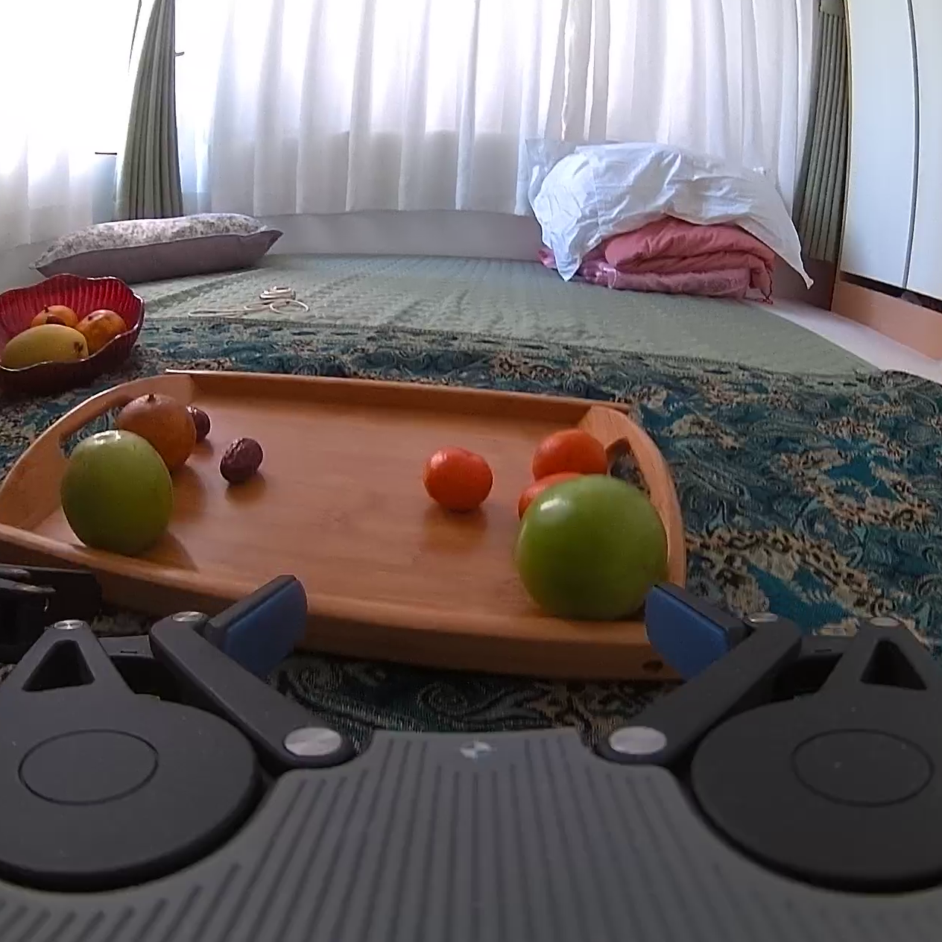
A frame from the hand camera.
Assuming the brown fruit at (159, 419) and the green fruit at (589, 553) were identical in real size, which would cover fewer pixels, the green fruit at (589, 553) or the brown fruit at (159, 419)?
The brown fruit.
Does the green fruit at (589, 553) miss out on being the more distant of it and the brown fruit at (159, 419) from the lens?
Yes.
If the photo were rotated 180 degrees, would the green fruit at (589, 553) be to the left or right of the brown fruit at (159, 419)?
Left.
Working right-to-left across the frame, which of the brown fruit at (159, 419) and the orange at (457, 475) gets handled last, the brown fruit at (159, 419) or the orange at (457, 475)?
The brown fruit.
